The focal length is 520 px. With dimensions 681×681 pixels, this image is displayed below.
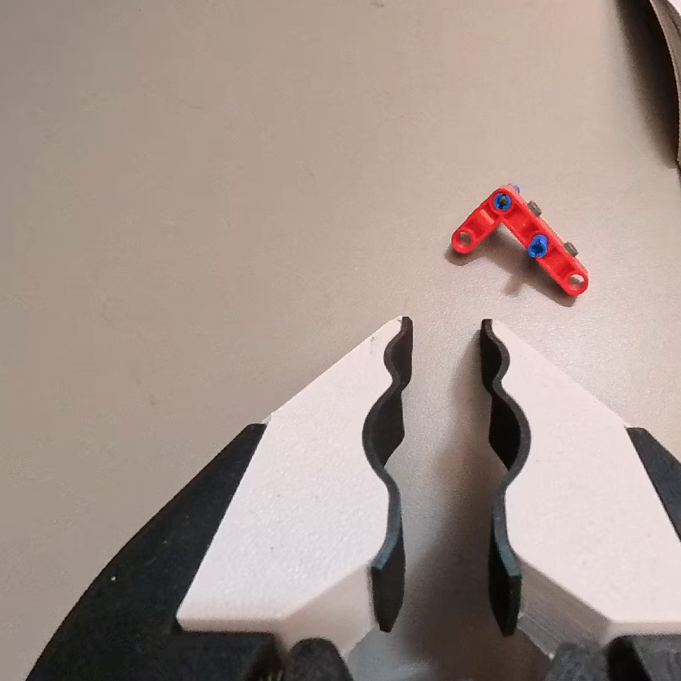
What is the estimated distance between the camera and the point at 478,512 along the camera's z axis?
0.437 ft

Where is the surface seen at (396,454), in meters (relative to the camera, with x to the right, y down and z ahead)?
(0.017, 0.032, 0.142)

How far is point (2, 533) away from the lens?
0.503 feet

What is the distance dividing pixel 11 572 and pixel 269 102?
0.157 m

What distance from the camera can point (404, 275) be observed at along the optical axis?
16.0cm

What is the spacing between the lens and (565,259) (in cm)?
14.2

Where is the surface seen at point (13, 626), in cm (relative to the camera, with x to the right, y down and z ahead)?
(-7.8, 7.2, 14.5)

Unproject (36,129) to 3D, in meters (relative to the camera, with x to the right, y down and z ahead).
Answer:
(-0.093, -0.067, 0.197)

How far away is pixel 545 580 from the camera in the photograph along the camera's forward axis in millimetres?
61

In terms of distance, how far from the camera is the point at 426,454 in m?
0.141

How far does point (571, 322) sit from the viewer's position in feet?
0.479

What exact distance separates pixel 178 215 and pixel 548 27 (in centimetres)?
14.6

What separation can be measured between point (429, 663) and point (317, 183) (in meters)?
0.144

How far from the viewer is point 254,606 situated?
6.6 centimetres

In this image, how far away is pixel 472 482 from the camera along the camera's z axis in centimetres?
13.6
